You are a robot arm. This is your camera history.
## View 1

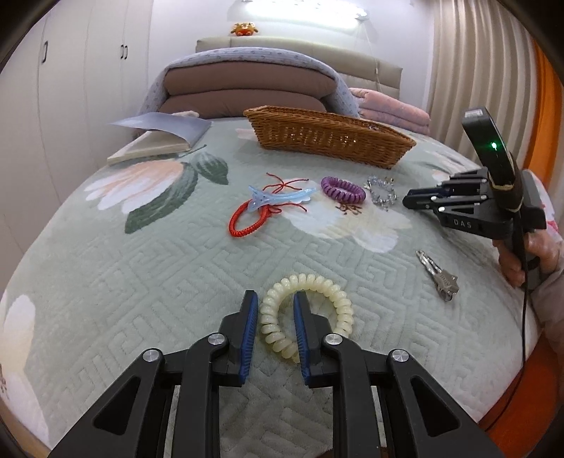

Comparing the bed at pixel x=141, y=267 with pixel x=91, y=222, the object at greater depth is pixel x=91, y=222.
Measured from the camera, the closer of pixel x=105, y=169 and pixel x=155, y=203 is pixel x=155, y=203.
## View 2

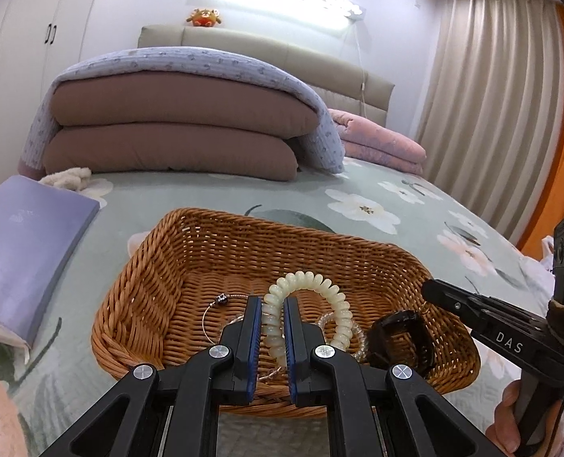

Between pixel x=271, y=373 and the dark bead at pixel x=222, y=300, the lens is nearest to pixel x=271, y=373.
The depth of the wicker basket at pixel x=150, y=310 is 159 mm.
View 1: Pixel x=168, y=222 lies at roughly 174 mm from the camera.
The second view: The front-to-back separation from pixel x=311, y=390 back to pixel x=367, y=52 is 1524 mm.
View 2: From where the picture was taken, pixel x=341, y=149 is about 678 mm away.
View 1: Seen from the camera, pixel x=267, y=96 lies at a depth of 641 mm.
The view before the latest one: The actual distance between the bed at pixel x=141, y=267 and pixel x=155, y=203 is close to 91 mm.
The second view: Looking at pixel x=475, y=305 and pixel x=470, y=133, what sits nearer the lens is pixel x=475, y=305.
